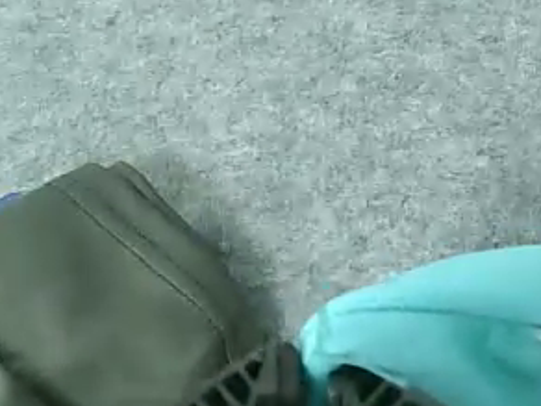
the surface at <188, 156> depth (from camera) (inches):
12.1
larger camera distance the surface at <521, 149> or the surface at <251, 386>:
surface at <521, 149>
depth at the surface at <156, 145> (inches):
12.2
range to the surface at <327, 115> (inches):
11.8
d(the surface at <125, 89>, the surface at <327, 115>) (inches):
3.0
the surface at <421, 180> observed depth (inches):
11.4
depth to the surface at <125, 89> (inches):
12.5
